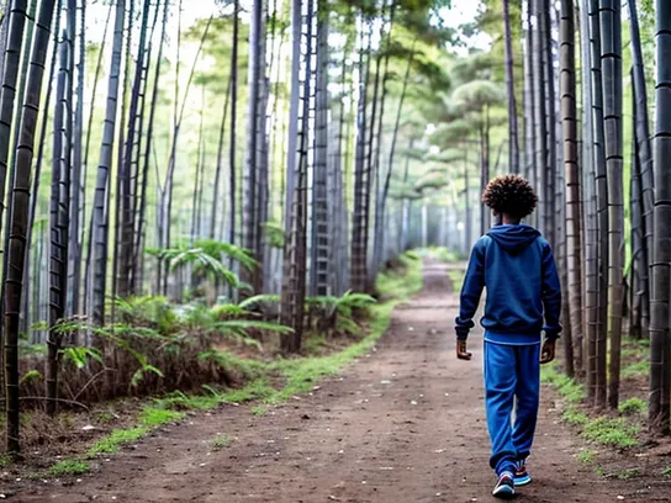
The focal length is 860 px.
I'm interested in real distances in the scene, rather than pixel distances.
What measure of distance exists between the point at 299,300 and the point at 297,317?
0.21m

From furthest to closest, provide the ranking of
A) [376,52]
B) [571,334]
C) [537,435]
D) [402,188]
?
[402,188], [376,52], [571,334], [537,435]

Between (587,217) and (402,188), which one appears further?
(402,188)

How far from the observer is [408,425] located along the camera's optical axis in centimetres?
579

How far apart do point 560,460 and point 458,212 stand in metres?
44.4

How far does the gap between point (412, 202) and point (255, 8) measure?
32.6 metres

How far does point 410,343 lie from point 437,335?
42.8 inches

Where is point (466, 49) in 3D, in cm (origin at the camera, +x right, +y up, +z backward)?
(288, 442, -1888)

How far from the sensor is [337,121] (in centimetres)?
1941

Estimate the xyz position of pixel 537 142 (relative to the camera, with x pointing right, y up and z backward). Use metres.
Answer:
(2.08, 1.13, -8.91)

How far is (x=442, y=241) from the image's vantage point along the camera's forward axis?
5570 centimetres

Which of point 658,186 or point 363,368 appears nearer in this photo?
point 658,186

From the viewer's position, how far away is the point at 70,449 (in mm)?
4644

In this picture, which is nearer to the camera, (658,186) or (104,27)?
(658,186)

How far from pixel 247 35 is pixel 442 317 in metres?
6.26

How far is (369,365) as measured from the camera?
385 inches

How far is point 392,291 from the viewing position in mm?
22030

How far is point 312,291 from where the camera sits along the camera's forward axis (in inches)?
492

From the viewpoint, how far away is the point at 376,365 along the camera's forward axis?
9.77 meters

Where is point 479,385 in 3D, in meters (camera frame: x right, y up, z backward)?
(1.33, -1.24, -7.96)

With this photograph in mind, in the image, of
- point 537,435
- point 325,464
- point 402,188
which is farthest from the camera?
point 402,188

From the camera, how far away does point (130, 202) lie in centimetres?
786

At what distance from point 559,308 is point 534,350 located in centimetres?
24
